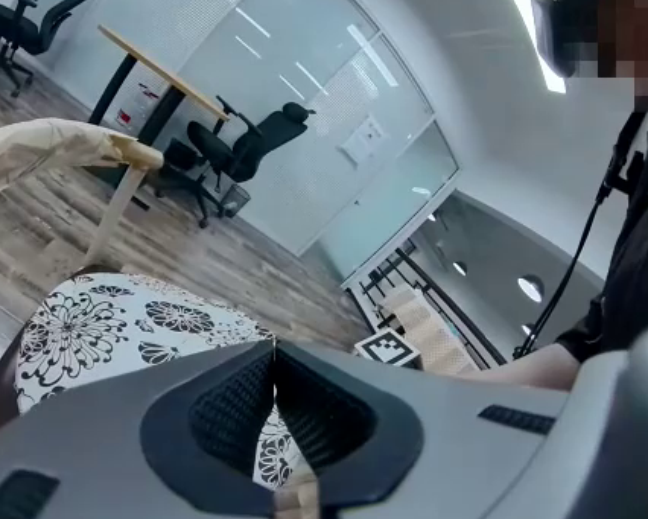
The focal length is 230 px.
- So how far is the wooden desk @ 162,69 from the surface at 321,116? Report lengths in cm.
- The distance is about 160 centimeters.
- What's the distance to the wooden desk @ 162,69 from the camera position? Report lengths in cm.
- Looks like 64 centimeters.
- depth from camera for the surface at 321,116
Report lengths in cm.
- Approximately 197 centimeters.
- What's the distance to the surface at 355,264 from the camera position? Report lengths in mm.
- It's 3244 millimeters away.
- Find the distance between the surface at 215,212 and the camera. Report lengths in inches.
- Somewhere near 74 inches.
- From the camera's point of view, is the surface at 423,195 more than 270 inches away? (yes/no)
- no
